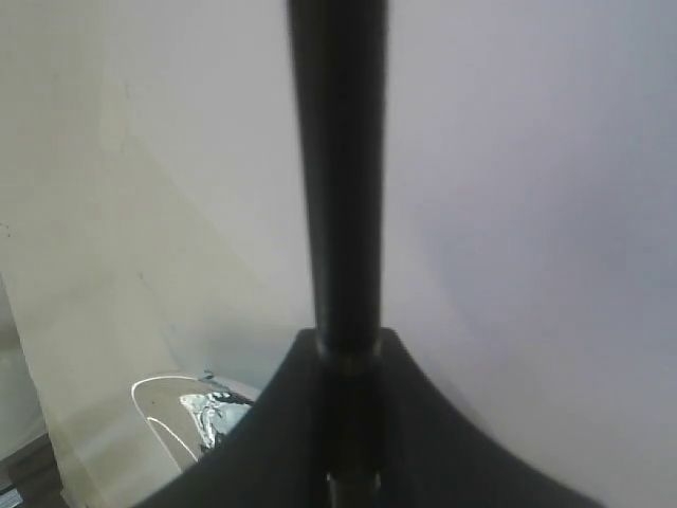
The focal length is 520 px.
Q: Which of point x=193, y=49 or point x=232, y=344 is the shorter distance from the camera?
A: Point x=193, y=49
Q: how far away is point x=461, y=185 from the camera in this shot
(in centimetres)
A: About 11.4 centimetres
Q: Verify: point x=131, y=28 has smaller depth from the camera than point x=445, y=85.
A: No
